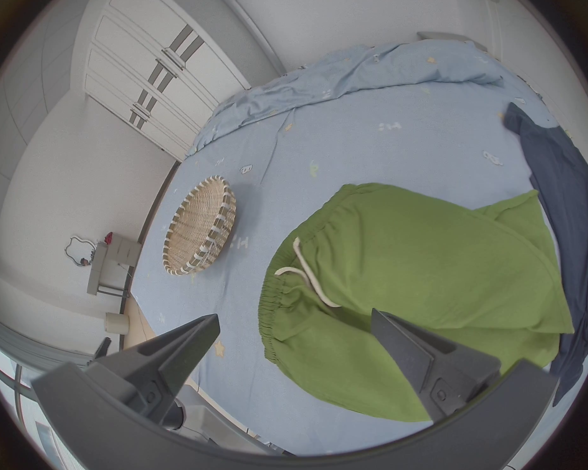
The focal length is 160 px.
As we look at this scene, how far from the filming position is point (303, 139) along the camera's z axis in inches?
15.93

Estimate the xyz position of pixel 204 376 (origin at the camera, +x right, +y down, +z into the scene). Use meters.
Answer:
(-0.203, 0.325, 0.271)

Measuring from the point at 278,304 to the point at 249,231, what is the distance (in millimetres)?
192

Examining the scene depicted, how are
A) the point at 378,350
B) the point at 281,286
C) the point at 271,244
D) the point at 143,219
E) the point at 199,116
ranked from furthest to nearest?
the point at 143,219 → the point at 199,116 → the point at 271,244 → the point at 281,286 → the point at 378,350

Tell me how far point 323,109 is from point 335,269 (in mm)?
483

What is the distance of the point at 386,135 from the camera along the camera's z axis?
0.292 m

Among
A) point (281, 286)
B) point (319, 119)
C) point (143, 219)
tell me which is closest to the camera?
point (281, 286)

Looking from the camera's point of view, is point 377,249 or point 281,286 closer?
point 377,249

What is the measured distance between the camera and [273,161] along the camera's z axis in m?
0.425

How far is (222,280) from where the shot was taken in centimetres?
35.0

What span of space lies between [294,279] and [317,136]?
14.18 inches

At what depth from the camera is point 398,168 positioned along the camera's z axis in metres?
0.256

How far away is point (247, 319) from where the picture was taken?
0.285m

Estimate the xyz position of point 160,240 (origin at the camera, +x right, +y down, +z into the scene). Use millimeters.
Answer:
(-622, 25, 634)

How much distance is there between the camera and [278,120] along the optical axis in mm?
519

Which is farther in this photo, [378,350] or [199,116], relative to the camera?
[199,116]

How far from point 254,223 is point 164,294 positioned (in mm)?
445

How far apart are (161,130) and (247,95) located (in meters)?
1.462

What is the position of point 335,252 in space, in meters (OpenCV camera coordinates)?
(0.055, 0.023, 0.214)

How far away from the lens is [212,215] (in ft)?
1.525

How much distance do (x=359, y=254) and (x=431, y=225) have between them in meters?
0.095

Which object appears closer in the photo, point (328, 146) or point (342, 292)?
point (342, 292)

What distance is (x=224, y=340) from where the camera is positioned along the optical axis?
11.29 inches
